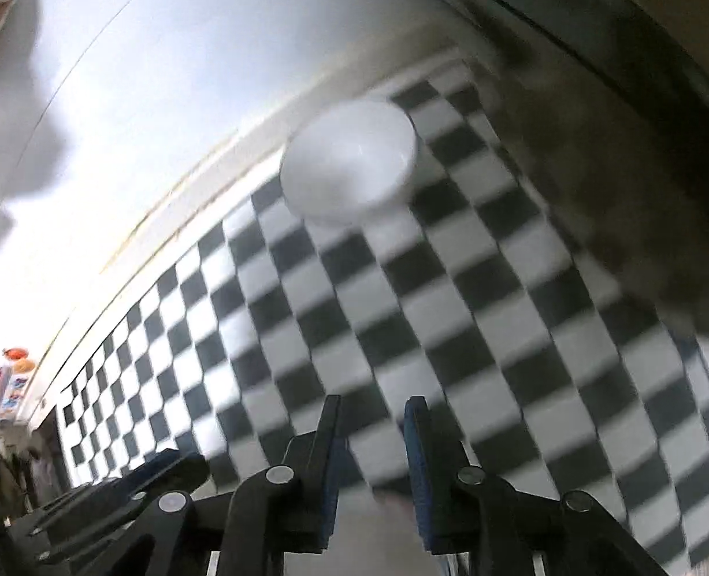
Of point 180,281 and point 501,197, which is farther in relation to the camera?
point 180,281

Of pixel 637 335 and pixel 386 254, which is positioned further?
pixel 386 254

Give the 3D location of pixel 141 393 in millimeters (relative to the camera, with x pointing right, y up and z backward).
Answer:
(-251, -118, -349)

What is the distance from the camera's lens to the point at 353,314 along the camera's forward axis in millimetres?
259

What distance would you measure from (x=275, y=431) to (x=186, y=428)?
4.60 inches

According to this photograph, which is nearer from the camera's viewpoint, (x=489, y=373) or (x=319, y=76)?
(x=489, y=373)

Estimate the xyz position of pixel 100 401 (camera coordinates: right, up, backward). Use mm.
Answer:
(-366, -153, -394)

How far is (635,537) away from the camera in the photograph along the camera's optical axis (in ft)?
0.464

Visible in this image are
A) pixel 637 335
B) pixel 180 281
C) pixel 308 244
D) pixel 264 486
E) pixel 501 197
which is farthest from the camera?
pixel 180 281

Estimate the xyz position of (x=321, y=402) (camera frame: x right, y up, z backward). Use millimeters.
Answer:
(-25, -86, -257)

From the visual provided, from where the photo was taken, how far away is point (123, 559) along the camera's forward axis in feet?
0.142

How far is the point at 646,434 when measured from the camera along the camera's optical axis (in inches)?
6.23

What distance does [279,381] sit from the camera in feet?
0.900

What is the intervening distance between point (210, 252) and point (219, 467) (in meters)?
0.208

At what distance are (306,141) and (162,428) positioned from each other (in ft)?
1.065

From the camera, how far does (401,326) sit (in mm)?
245

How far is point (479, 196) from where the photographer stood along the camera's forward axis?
0.237m

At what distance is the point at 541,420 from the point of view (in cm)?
19.2

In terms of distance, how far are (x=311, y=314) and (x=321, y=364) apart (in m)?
0.039

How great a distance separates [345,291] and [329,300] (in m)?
0.014

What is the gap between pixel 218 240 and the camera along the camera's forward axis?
0.332 meters

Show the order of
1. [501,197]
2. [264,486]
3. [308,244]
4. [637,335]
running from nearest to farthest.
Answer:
[264,486] → [637,335] → [501,197] → [308,244]

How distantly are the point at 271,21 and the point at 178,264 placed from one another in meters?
0.261
